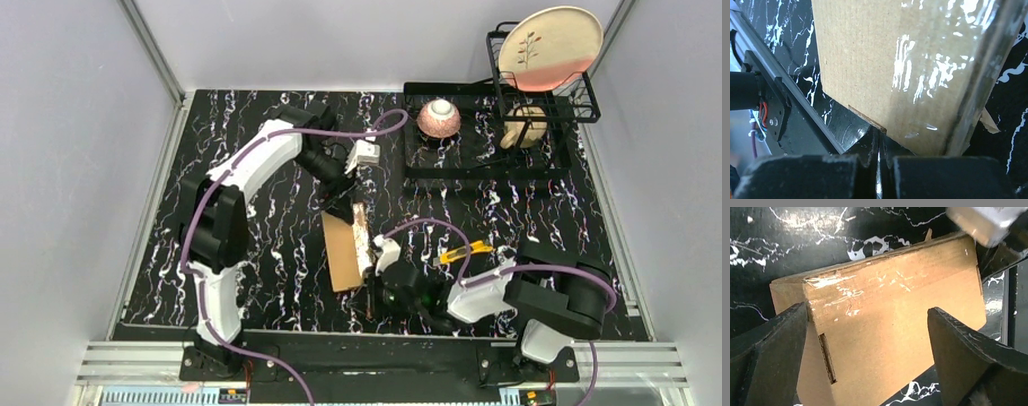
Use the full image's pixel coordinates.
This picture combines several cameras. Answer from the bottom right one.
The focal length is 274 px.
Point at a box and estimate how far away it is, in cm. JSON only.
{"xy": [887, 319], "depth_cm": 18.9}
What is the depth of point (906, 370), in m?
0.200
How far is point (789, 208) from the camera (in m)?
0.241
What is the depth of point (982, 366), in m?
0.084
